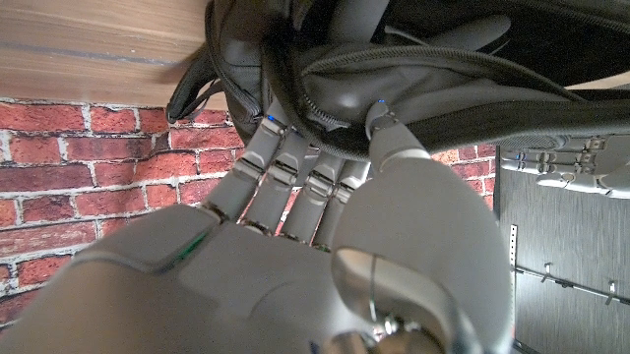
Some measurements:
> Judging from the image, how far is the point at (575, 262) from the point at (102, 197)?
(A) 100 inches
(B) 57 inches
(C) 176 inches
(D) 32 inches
A
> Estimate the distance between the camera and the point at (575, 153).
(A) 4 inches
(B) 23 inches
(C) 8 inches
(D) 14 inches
D
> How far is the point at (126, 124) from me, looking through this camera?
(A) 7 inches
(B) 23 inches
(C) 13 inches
B
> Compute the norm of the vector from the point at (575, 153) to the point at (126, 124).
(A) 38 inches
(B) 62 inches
A
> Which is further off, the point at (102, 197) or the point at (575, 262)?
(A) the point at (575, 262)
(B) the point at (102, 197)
A
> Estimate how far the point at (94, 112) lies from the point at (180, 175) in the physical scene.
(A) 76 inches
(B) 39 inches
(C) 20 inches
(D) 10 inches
D
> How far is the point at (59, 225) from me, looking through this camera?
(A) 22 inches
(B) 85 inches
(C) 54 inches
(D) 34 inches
A
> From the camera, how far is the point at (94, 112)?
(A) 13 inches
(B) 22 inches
B
